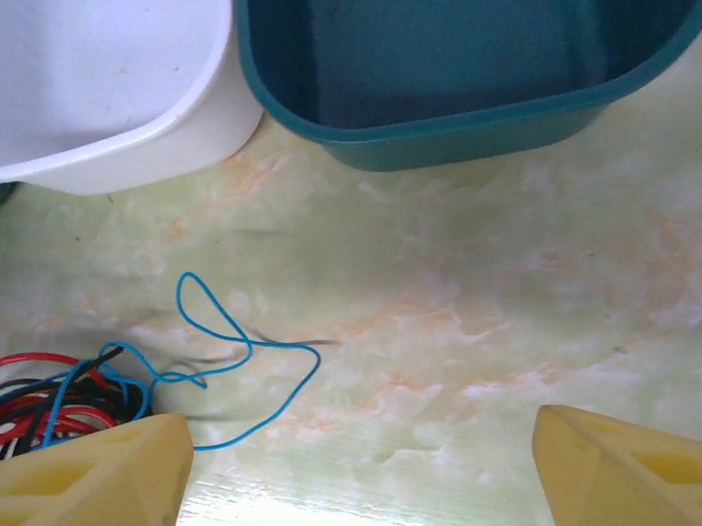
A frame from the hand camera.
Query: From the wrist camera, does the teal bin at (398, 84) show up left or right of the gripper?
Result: Right
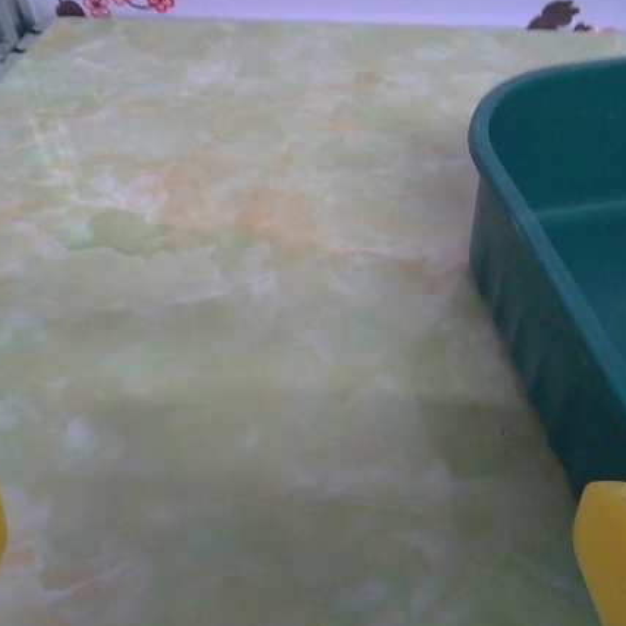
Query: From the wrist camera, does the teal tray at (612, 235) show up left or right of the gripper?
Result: Right
